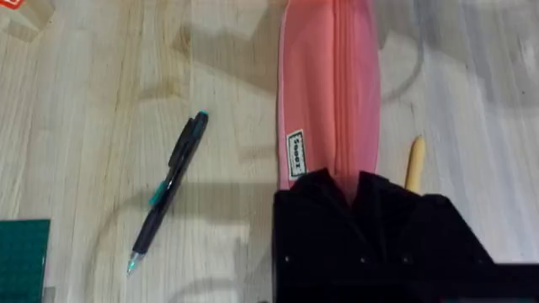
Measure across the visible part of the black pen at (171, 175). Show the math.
Physical size: about 14.7 cm
Opposite edges: (127, 272), (202, 111)
Apparent size = sqrt((202 - 127)^2 + (272 - 111)^2) = 178 px
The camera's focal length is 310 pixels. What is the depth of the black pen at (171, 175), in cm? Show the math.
Distance from the camera = focal length * physical size / apparent size = 310 * 14.7 / 178 = 25.6 cm
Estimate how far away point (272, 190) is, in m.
0.27
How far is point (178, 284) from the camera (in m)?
0.25
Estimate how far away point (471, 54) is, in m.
0.31
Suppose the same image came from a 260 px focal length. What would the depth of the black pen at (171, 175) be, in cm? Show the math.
Distance from the camera = focal length * physical size / apparent size = 260 * 14.7 / 178 = 21.5 cm
